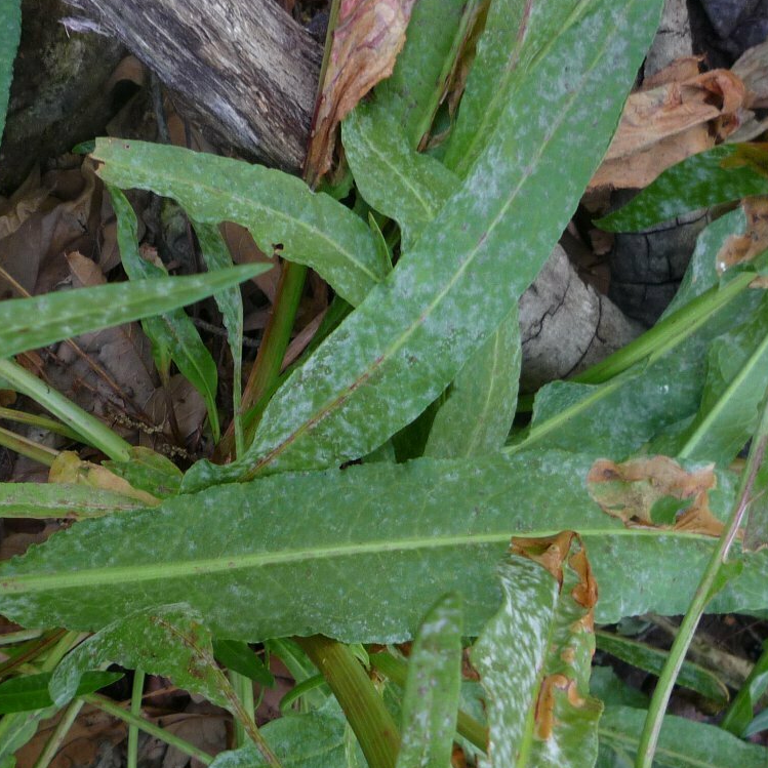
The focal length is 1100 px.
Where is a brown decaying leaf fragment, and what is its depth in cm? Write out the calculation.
Location: (670, 124)
Endpoints: (590, 187), (736, 75)
Apparent size = √((736 − 590)² + (187 − 75)²) = 184 px
Physical size ≈ 4.2 cm
Distance = focal length × physical size / apparent size = 1100 × 4.2 / 184 = 25.1 cm
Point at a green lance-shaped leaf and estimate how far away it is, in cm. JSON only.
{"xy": [402, 551], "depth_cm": 19.4}
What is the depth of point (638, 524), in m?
0.20
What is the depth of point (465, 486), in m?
0.20
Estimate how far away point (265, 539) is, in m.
0.19
